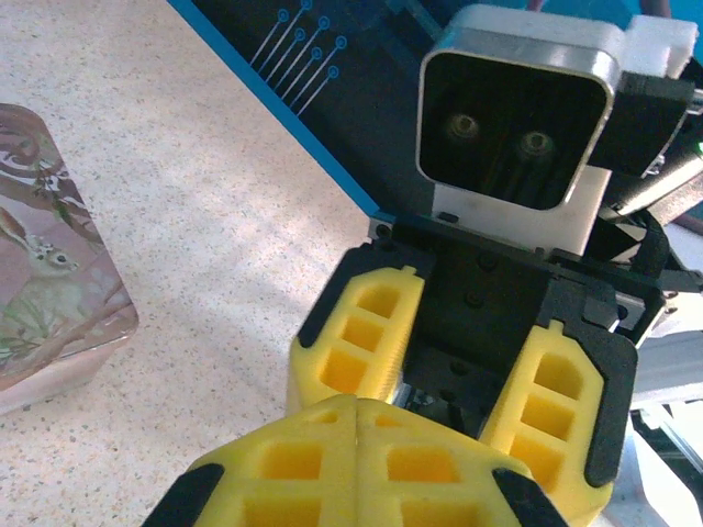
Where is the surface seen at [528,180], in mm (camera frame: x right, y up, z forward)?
(50, 23, 120)

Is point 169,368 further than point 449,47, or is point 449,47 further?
point 169,368

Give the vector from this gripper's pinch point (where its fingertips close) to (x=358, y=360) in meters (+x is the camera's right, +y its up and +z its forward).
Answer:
(0.001, 0.009, 0.018)

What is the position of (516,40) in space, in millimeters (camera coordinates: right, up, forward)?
(38, 51, 97)

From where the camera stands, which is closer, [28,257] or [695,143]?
[695,143]

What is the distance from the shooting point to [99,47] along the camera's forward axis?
479mm

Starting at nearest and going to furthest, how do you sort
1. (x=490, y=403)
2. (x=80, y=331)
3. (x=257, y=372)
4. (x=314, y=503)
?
(x=314, y=503)
(x=490, y=403)
(x=80, y=331)
(x=257, y=372)

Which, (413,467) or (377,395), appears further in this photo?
(377,395)

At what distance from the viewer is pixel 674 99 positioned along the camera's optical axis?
0.300ft

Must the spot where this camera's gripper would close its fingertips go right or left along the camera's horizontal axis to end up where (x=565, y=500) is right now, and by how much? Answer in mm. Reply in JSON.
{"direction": "right", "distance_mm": 44}

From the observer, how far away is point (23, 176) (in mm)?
260

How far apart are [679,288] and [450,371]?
156 mm

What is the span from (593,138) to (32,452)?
0.34m

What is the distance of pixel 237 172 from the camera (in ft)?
1.72

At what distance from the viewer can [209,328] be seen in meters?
0.39

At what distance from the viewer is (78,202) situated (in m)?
0.28

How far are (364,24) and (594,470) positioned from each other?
63.8cm

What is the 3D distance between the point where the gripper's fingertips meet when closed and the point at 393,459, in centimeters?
2.4

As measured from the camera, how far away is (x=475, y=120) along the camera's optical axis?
0.11 metres

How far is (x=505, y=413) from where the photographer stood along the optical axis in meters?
0.10

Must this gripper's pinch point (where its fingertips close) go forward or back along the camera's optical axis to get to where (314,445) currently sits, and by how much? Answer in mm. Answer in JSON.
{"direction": "back", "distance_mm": 23}

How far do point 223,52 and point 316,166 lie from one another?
0.759 feet

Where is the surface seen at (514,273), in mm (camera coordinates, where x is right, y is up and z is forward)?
(51, -3, 134)

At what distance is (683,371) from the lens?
1.116 feet

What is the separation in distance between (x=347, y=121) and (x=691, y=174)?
566 mm

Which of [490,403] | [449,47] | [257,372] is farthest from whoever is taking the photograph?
[257,372]

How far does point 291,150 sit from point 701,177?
1.724ft
